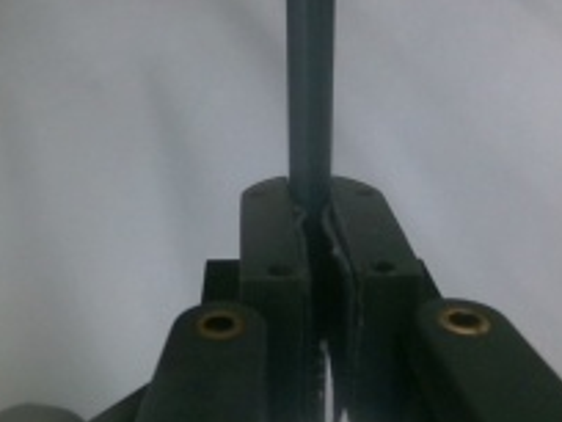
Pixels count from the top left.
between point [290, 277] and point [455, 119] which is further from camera Point [455, 119].
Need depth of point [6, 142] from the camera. Roughly 8.7 inches.
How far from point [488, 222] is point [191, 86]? Roughly 4.7 inches.
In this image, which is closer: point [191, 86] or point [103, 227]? Point [103, 227].
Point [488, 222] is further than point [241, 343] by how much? Roughly 5.0 inches.
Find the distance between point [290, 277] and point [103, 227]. Roughly 5.4 inches.
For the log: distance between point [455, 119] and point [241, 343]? Roughly 6.7 inches.
